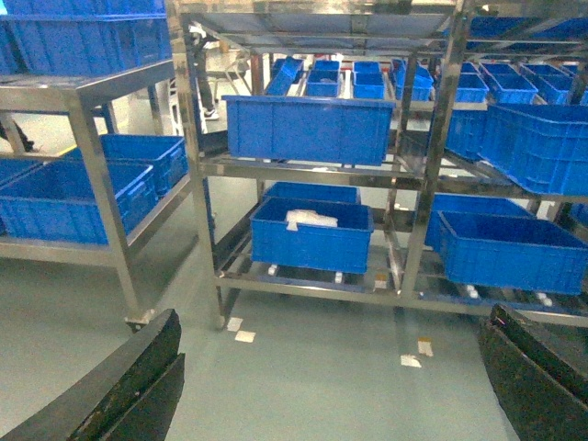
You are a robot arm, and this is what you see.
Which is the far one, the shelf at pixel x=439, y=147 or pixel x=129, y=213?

That's pixel x=129, y=213.

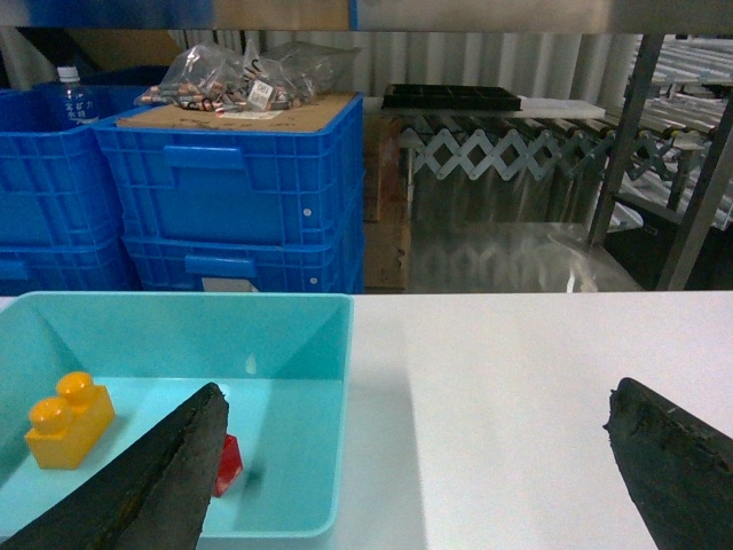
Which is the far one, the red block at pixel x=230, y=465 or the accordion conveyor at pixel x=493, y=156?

That's the accordion conveyor.

